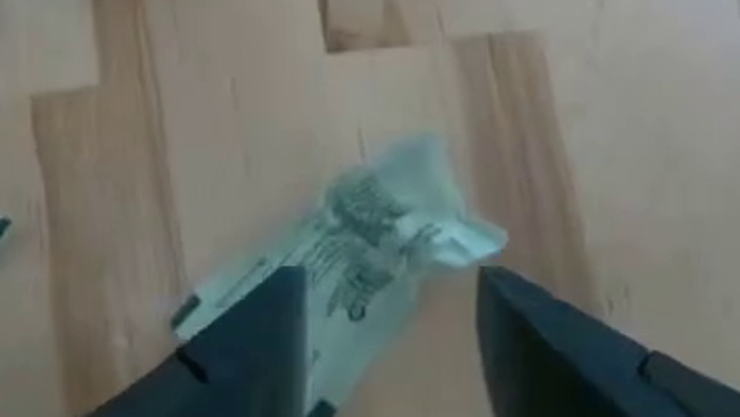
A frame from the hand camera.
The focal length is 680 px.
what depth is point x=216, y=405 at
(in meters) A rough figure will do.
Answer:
0.06 meters
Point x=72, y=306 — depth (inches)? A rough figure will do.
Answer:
5 inches
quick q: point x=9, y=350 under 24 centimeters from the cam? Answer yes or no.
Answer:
yes
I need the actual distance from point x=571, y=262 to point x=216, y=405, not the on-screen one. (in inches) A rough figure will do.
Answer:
3 inches
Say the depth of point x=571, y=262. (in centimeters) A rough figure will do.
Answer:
13 centimeters
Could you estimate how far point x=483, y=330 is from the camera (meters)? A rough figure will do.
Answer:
0.11 meters
